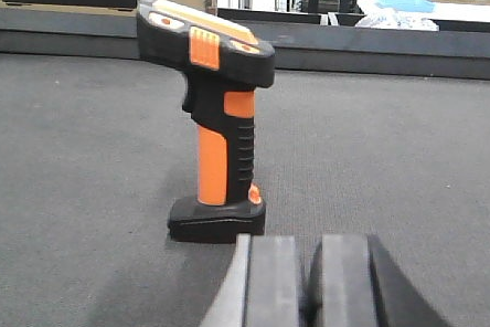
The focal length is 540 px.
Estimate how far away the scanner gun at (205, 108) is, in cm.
41.9
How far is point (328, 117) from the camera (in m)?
0.75
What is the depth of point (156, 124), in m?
0.68
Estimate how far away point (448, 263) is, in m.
0.43
